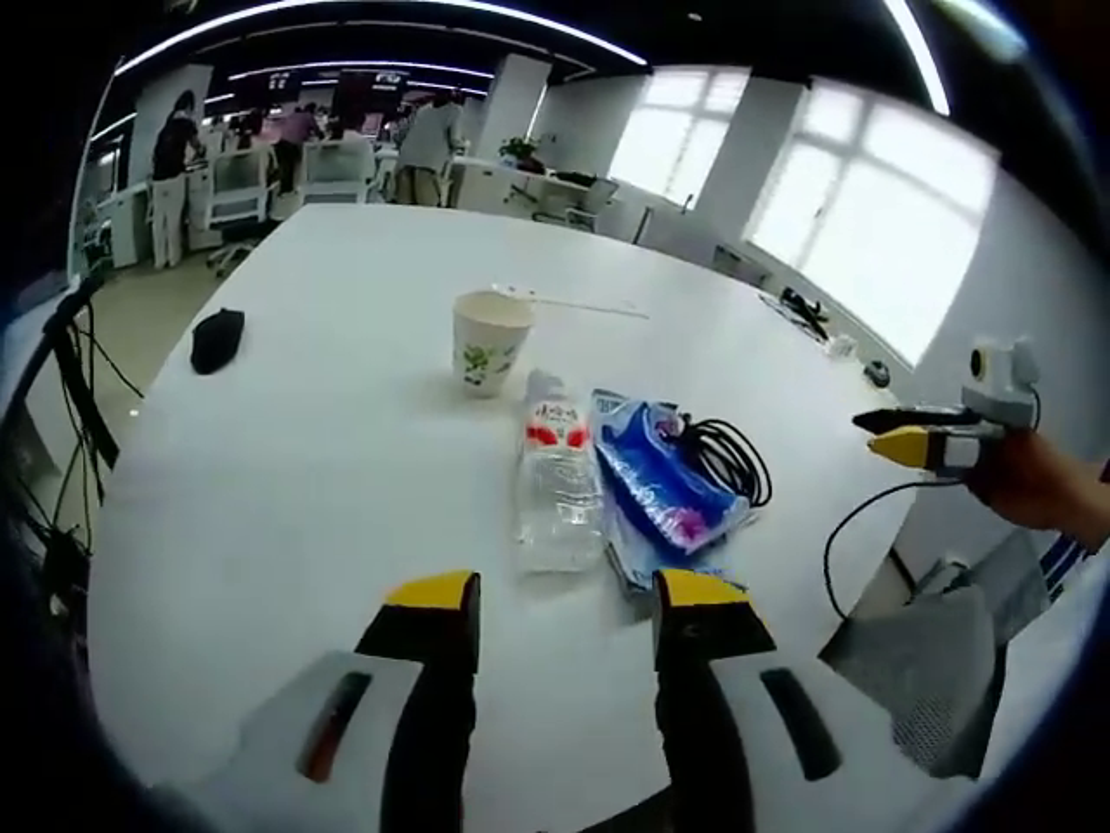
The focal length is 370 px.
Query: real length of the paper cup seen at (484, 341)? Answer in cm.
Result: Approximately 9.8 cm
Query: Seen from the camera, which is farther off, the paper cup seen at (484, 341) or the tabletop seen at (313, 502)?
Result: The paper cup
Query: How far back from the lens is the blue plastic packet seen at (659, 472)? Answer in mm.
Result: Approximately 292 mm
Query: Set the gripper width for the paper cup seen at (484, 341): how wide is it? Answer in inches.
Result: Approximately 2.4 in
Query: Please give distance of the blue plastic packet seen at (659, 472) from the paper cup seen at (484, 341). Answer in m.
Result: Approximately 0.181 m
